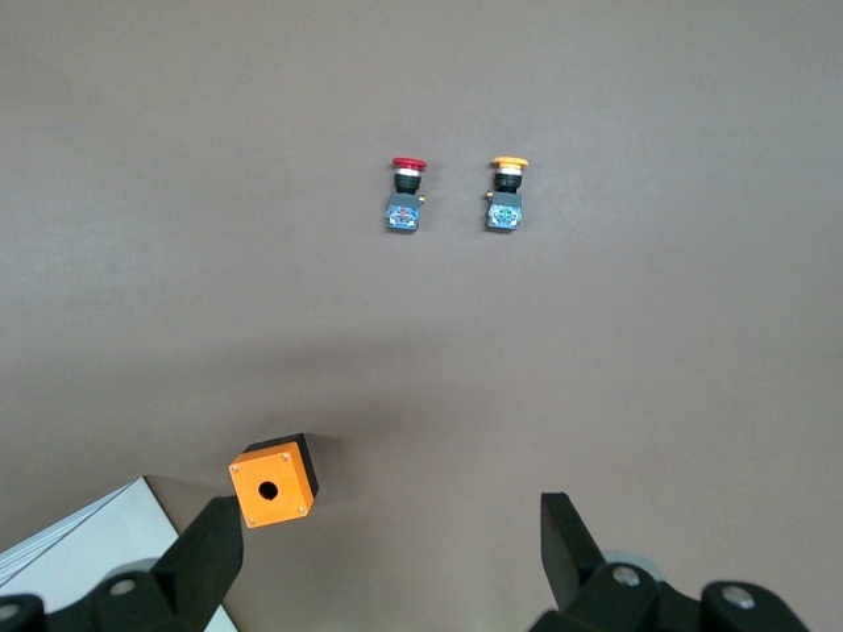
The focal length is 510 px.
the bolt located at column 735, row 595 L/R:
Right.
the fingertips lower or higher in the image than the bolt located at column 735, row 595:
Higher.
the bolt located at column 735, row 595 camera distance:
9.6 cm.
